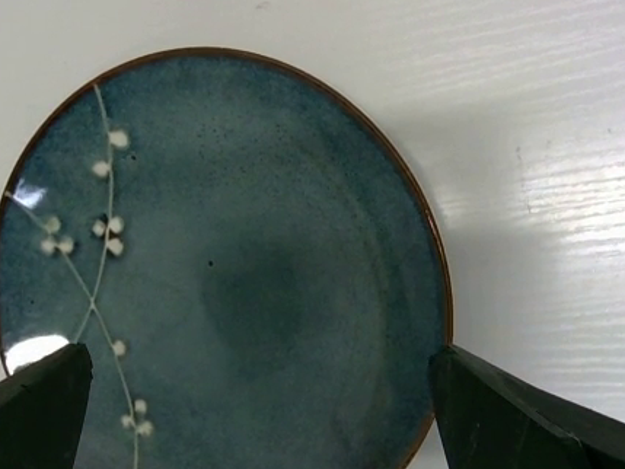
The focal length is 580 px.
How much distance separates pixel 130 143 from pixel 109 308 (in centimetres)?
7.8

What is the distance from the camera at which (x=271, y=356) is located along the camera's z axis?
243mm

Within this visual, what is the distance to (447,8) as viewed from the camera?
22.6 centimetres

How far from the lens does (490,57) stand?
223 mm

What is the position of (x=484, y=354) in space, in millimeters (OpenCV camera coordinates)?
(67, 47, 227)

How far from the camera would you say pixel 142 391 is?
0.261 metres

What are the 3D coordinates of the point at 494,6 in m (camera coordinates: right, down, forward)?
(0.067, -0.084, 0.222)

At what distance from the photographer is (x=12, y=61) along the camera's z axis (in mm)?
282

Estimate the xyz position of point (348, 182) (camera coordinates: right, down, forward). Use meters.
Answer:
(0.013, -0.019, 0.222)

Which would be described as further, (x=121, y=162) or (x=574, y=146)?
(x=121, y=162)

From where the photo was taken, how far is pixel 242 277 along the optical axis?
0.806 feet

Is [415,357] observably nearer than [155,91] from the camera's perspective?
Yes

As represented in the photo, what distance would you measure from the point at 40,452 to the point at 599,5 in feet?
0.734

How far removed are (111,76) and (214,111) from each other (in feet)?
0.152

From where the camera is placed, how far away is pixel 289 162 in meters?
0.231

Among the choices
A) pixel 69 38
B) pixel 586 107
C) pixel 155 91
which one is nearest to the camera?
pixel 586 107

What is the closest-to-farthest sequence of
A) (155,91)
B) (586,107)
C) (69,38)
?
(586,107) → (155,91) → (69,38)

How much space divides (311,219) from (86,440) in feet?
0.498

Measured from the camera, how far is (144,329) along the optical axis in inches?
10.23

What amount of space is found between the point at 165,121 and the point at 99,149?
0.114 ft

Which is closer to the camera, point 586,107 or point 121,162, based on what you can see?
point 586,107

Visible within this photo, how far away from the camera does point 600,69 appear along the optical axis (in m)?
0.213
